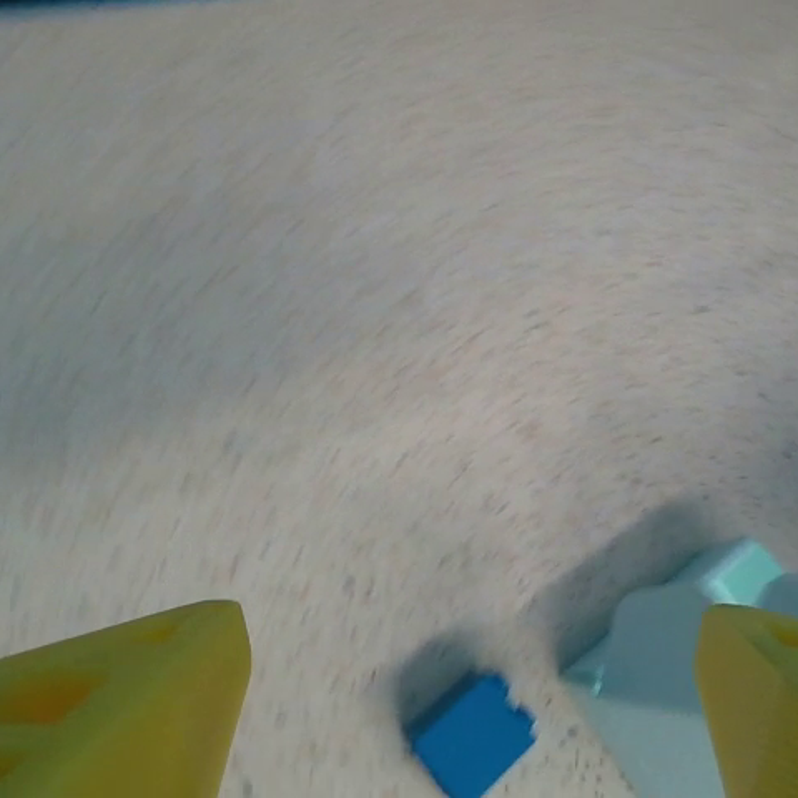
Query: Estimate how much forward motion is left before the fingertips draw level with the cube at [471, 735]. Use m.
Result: 0.09
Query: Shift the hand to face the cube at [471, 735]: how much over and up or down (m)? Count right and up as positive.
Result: [0.00, -0.15]
